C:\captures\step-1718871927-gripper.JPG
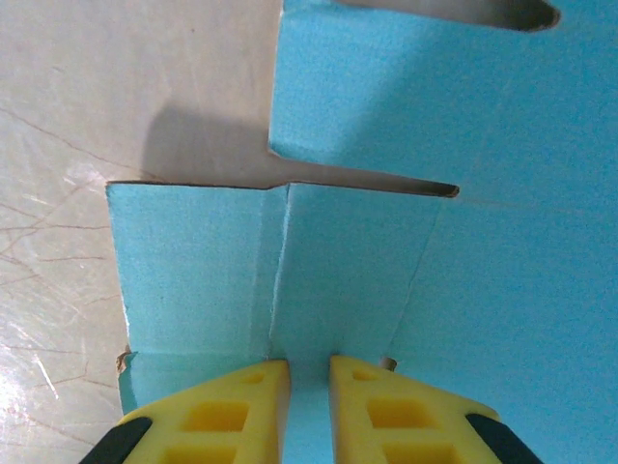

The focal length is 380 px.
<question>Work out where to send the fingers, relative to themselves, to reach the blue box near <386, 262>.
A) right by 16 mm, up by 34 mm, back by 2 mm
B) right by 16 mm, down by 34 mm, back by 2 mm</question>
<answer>A</answer>
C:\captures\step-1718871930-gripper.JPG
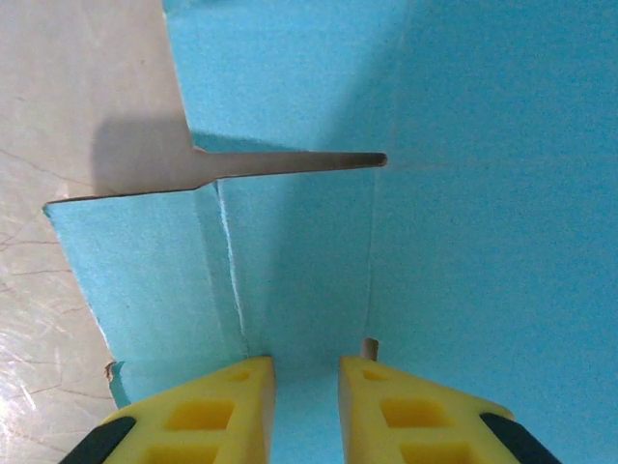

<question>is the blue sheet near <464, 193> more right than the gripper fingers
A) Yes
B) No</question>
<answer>A</answer>
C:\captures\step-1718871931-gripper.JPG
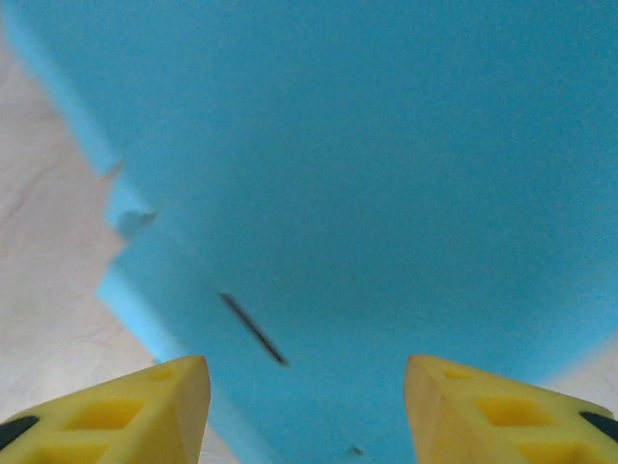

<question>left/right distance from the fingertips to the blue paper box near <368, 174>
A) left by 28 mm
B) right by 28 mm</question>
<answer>B</answer>
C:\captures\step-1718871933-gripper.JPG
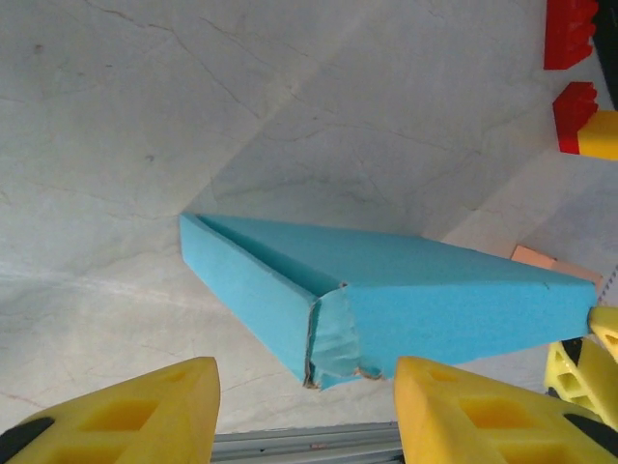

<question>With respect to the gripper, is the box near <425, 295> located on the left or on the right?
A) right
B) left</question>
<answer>A</answer>
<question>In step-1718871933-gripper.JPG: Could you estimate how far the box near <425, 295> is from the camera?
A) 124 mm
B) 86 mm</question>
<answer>A</answer>
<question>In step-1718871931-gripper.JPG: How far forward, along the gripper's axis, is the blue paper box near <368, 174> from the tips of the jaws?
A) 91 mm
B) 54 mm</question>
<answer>A</answer>
